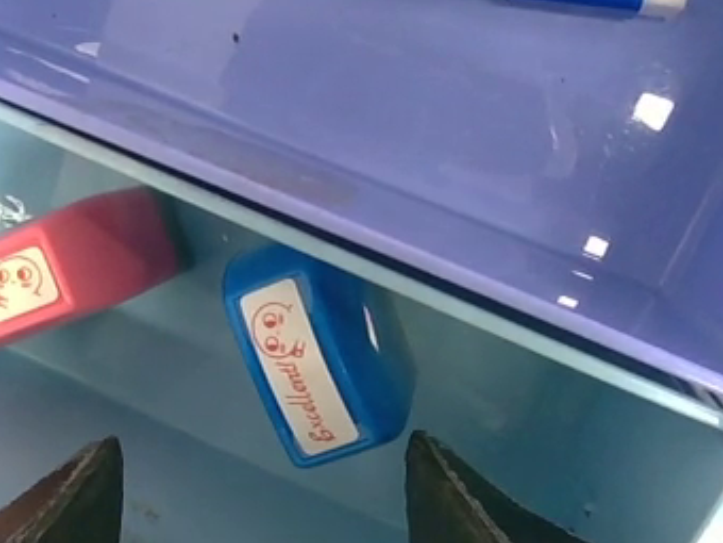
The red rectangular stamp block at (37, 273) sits 14.0 cm from the camera.
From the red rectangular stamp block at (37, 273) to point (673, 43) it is 12.6 cm.
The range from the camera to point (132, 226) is 16.4 cm.
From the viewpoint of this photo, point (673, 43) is 17.0 cm away.
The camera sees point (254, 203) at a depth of 12.1 cm.
